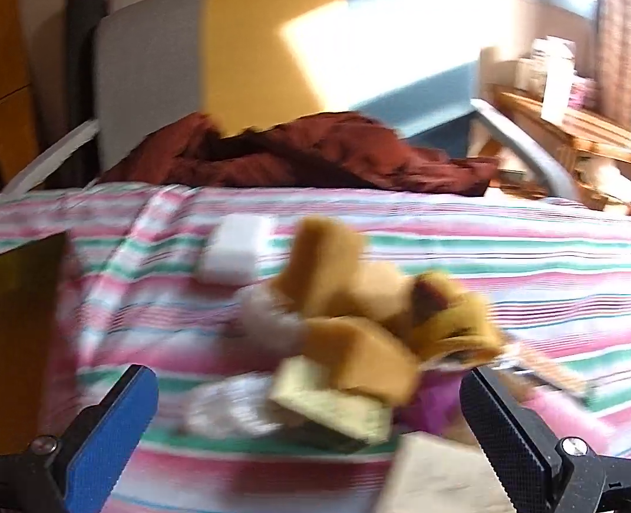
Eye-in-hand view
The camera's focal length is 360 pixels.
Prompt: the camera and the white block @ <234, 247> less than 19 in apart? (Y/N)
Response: Y

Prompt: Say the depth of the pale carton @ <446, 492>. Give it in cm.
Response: 14.8 cm or so.

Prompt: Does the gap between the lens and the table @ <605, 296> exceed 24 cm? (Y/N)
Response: Y

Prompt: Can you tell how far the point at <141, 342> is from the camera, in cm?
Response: The camera is 27.8 cm from the point at <141, 342>.

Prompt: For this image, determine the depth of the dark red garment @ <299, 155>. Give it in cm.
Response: About 56.2 cm.

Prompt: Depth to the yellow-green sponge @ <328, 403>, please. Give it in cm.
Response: 20.2 cm.

